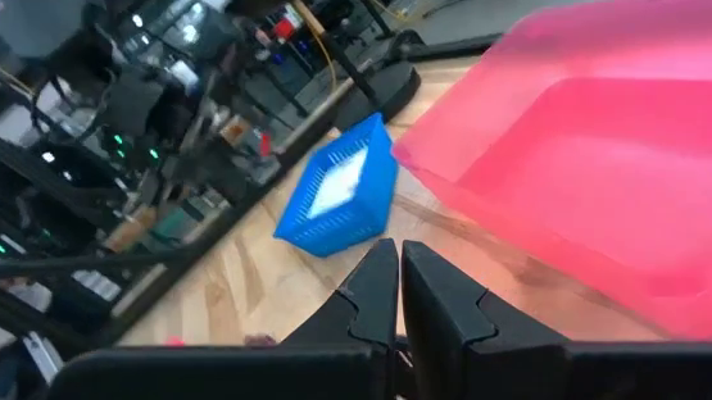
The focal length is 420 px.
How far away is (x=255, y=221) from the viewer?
2.230ft

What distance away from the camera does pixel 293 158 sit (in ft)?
2.453

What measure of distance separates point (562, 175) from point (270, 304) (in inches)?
12.52

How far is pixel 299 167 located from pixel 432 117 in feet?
1.310

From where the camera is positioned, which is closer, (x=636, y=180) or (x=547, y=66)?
(x=636, y=180)

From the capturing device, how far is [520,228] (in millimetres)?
240

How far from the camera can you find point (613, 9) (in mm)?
296

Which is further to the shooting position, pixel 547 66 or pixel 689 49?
pixel 547 66

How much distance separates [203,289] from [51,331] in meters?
0.263

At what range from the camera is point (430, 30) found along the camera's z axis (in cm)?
391.4

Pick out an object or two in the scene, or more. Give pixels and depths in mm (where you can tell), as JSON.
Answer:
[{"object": "blue basket", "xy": [336, 192]}, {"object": "pink bin", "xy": [612, 154], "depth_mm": 284}]

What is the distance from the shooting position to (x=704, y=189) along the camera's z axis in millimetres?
223

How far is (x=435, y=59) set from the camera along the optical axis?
0.646 m

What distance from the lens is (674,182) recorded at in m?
0.238

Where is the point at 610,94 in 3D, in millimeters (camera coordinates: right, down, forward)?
(204, -85, 327)

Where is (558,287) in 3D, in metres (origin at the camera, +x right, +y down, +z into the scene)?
(0.119, 0.051, 0.242)

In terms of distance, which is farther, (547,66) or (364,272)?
(547,66)

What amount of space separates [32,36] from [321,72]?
4.750 metres
